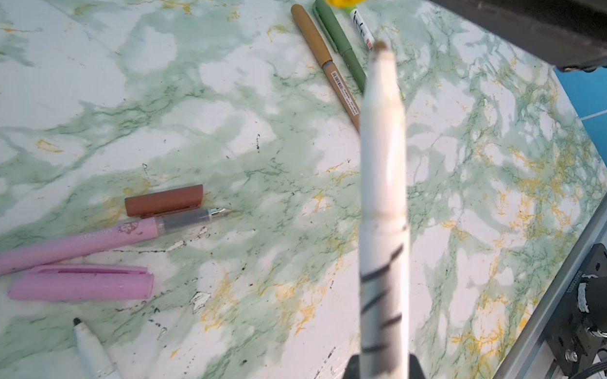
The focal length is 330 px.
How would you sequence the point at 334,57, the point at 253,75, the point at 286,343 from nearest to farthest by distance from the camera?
the point at 286,343, the point at 253,75, the point at 334,57

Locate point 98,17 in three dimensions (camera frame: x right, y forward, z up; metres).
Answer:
(-0.133, 0.260, 0.109)

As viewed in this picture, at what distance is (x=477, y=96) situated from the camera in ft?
1.271

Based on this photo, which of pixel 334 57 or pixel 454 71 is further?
pixel 454 71

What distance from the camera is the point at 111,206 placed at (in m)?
0.230

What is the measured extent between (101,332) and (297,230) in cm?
12.3

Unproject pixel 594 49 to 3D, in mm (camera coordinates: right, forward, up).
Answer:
(67, 62, 31)

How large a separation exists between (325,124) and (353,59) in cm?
7.1

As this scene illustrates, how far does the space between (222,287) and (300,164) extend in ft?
0.338

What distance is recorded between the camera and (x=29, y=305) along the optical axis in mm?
208

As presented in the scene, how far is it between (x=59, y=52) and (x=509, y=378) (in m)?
0.432

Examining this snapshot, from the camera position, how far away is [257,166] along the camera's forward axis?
0.266 m

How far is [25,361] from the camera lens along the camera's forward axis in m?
0.201

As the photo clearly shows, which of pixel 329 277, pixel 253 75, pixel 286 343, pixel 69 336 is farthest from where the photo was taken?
pixel 253 75

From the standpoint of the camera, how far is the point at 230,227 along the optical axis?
246mm

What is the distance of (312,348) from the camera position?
24.0cm

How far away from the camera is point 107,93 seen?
0.248 m

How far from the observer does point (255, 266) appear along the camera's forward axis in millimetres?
244

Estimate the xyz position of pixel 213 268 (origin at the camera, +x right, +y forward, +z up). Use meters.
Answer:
(-0.055, 0.236, -0.048)

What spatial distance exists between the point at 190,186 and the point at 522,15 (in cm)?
22.3

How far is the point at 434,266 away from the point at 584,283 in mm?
232

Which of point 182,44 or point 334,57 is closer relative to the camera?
point 182,44

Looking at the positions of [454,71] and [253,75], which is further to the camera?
[454,71]
